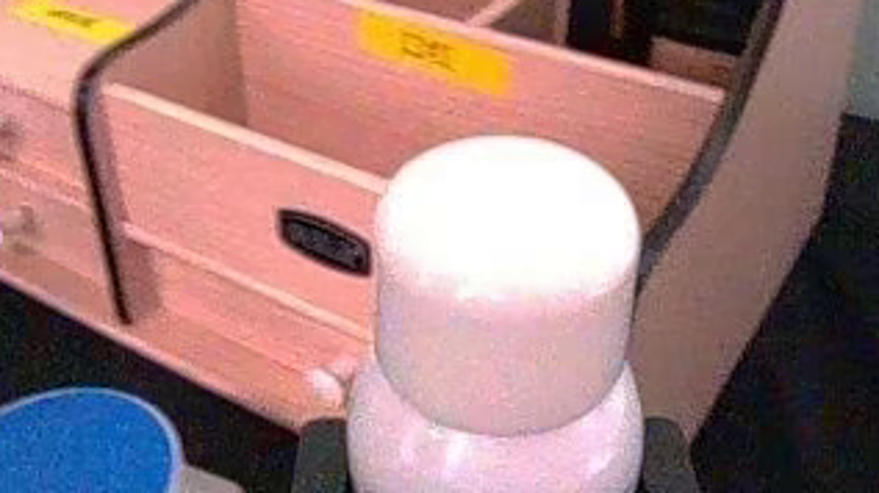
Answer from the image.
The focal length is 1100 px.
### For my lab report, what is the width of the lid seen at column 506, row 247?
1.2 in

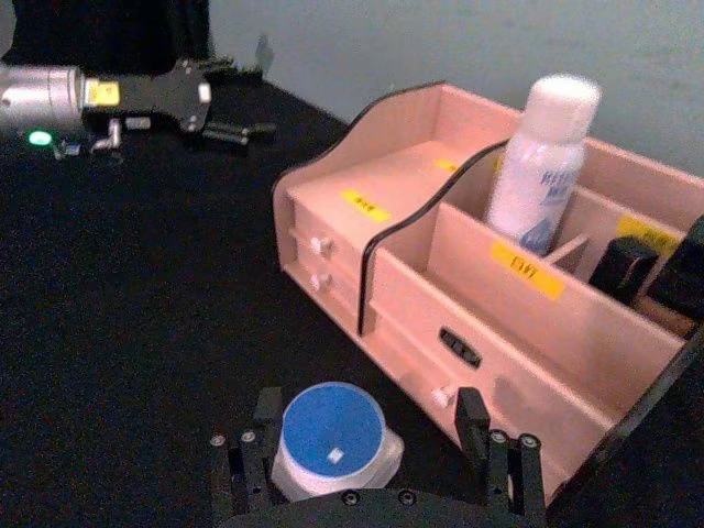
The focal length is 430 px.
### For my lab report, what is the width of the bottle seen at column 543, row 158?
1.7 in

